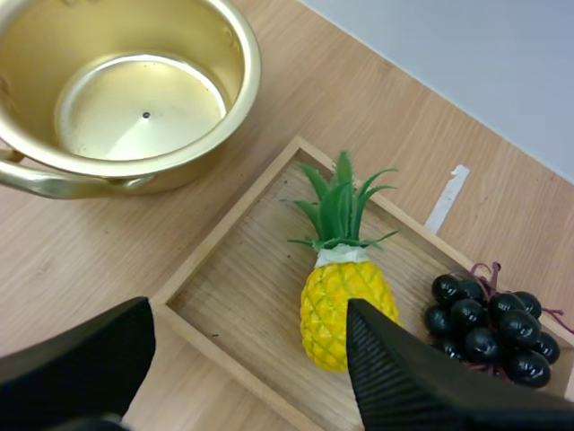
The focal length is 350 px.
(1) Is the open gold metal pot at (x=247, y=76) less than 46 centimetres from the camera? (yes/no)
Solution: yes
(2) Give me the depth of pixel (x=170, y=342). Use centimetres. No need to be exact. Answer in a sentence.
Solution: The z-distance from the camera to pixel (x=170, y=342) is 22 centimetres.
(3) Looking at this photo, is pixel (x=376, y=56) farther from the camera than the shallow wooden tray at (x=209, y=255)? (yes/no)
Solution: yes
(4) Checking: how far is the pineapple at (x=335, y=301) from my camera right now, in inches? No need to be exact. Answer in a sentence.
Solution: Along the camera's viewing axis, the pineapple at (x=335, y=301) is 7 inches out.
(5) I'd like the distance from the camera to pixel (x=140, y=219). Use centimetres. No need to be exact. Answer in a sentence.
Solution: The depth of pixel (x=140, y=219) is 25 centimetres.
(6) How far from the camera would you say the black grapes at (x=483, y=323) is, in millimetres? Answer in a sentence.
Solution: The z-distance from the camera to the black grapes at (x=483, y=323) is 212 millimetres.
